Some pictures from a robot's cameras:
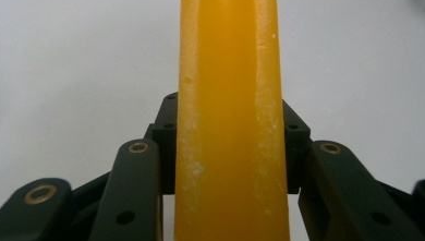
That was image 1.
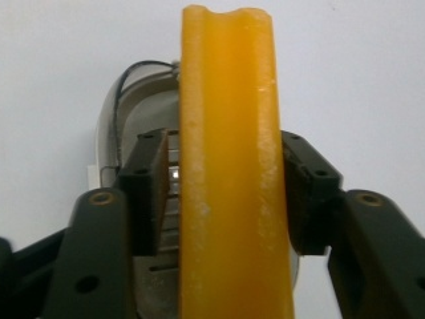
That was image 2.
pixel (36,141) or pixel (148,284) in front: pixel (148,284)
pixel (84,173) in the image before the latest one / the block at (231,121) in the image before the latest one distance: 13.6 centimetres
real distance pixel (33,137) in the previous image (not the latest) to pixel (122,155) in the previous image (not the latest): 13.5 centimetres
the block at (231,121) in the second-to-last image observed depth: 7.3 centimetres
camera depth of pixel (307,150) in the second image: 9.3 centimetres
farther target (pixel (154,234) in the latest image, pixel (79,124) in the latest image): pixel (79,124) in the latest image
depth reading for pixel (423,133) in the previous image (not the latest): 22.5 centimetres
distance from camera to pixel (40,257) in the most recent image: 6.4 centimetres
